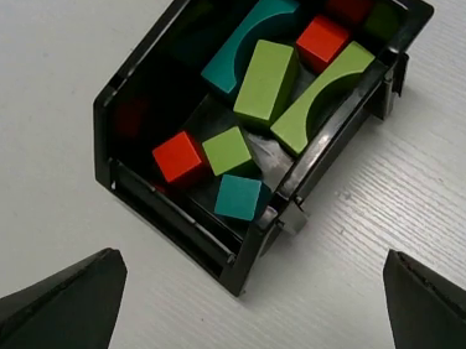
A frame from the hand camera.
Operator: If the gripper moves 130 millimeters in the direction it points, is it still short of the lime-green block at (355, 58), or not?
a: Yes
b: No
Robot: a
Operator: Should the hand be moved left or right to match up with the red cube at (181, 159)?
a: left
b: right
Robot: a
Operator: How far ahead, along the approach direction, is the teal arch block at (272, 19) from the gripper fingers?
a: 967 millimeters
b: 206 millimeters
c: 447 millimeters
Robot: b
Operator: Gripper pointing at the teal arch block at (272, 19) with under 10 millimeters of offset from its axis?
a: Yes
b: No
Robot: b
